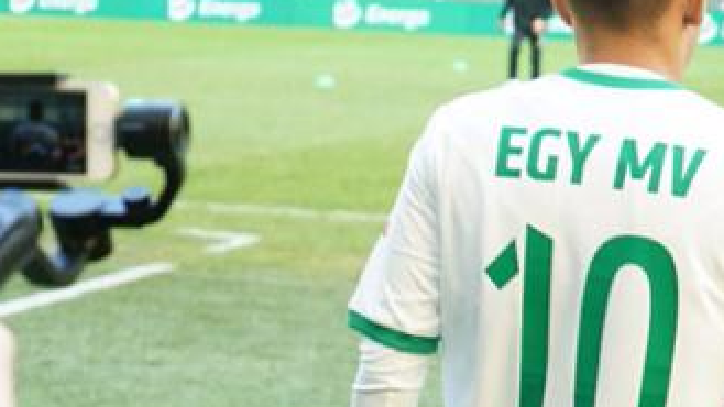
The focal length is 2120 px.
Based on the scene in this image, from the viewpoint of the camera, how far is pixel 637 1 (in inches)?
122

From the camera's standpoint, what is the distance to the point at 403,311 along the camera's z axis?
3.26 metres

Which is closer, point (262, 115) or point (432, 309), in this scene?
point (432, 309)

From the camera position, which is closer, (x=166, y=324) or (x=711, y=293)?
(x=711, y=293)

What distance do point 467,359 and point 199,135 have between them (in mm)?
16739

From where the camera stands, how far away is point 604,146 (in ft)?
10.0

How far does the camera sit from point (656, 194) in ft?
9.88

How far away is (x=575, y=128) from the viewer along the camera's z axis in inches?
121

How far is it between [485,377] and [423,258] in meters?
0.21

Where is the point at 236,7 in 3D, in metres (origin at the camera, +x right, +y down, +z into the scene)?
(-2.50, -3.92, 43.05)

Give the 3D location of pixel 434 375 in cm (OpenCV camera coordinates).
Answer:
(35, 83, 1018)

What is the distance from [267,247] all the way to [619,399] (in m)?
10.4

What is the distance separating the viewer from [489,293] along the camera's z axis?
314 centimetres

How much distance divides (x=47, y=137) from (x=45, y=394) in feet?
24.2

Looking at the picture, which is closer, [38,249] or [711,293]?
[38,249]

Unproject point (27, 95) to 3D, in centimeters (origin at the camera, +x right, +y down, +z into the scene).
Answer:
(-28, -9, 181)

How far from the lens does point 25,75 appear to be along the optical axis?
5.90ft

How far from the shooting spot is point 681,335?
3.05 metres

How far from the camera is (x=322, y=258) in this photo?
1303cm

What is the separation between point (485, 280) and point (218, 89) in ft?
75.5

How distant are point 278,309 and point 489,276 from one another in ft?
26.7

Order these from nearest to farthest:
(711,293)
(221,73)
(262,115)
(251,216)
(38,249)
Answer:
(38,249)
(711,293)
(251,216)
(262,115)
(221,73)

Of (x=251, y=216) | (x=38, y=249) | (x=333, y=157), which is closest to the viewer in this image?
(x=38, y=249)
